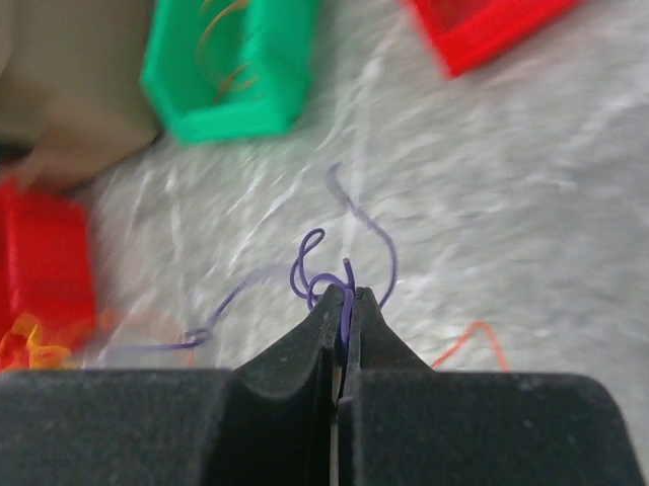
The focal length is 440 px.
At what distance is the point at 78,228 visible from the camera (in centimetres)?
50.8

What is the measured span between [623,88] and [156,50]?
1.192ft

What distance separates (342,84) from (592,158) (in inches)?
8.30

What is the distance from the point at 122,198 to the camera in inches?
19.58

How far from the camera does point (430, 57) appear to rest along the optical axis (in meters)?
0.343

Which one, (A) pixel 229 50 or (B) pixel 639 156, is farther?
(A) pixel 229 50

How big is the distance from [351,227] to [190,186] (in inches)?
7.45

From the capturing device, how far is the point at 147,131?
0.463m

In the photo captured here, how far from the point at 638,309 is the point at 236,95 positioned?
0.377 meters

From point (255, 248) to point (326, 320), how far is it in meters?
0.289

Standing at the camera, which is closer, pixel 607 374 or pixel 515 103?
pixel 607 374

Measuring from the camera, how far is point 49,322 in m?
0.429

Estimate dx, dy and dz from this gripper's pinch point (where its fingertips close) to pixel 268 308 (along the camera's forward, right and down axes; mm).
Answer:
(222, -55, 36)

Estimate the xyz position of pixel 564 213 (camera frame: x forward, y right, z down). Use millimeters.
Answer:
(270, 155, -19)

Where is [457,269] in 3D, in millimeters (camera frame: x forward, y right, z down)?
(297, 92, 19)

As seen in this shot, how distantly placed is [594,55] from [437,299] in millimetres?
198

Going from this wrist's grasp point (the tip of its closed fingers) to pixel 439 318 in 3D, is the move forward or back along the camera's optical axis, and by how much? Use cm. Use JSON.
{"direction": "forward", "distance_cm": 14.7}

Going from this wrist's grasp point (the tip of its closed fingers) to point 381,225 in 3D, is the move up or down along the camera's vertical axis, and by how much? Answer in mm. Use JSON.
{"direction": "up", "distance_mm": 32}

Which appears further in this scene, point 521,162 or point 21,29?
point 21,29

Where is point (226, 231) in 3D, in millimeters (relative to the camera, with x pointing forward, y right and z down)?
(412, -88, -11)

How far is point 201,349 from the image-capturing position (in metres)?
0.398

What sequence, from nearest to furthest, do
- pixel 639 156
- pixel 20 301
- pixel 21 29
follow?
1. pixel 639 156
2. pixel 21 29
3. pixel 20 301

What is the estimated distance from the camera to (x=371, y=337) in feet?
0.314

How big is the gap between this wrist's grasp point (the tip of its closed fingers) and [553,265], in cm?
18.0

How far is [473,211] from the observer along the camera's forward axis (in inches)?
11.81

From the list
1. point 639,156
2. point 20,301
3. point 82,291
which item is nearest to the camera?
point 639,156

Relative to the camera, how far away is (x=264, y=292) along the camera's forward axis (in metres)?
0.377
